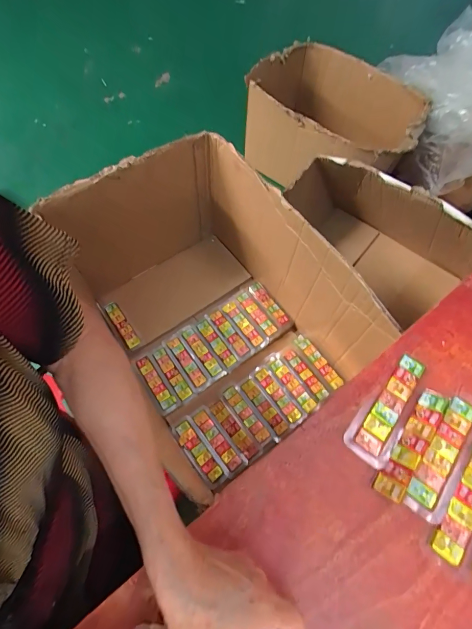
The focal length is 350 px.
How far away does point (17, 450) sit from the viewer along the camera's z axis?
0.261 m

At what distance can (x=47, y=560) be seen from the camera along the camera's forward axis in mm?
332

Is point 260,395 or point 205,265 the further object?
point 205,265

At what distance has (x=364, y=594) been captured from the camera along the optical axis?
305 mm

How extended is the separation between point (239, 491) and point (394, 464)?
15.5cm

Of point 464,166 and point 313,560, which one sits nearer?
point 313,560

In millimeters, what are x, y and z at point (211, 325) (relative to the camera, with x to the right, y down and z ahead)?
(-56, 25, 782)

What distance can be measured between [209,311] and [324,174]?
19.29 inches

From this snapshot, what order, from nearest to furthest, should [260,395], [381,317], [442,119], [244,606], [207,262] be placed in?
[244,606] < [381,317] < [260,395] < [207,262] < [442,119]

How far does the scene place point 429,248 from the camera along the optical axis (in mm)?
985

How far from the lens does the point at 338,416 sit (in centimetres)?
37.4

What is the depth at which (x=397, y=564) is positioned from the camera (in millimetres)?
316

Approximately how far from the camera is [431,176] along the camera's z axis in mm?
1200

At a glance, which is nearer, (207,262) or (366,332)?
(366,332)

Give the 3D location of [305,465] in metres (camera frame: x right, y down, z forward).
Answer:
(0.070, 0.153, 0.352)

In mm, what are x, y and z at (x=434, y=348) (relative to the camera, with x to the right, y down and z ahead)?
(235, 41, 411)

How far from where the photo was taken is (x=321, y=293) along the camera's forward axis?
0.652m

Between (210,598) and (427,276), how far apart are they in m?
1.089

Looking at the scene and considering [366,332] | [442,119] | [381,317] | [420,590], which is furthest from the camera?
[442,119]

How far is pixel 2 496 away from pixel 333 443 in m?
0.290

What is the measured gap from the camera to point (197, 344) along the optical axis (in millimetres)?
759

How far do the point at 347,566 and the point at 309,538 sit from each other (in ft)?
0.127

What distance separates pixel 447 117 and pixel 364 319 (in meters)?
0.955
